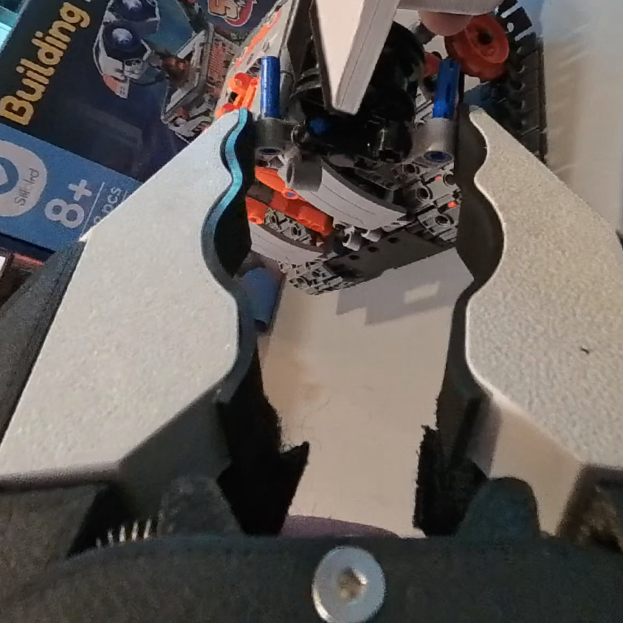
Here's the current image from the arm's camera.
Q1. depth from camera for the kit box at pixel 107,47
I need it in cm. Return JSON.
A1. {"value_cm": 37.3}

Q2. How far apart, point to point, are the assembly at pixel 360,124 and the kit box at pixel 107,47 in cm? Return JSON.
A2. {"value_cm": 31.4}

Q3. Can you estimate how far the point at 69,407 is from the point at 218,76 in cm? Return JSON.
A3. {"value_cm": 38.7}

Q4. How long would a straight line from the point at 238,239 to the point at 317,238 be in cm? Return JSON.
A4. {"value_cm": 19.3}

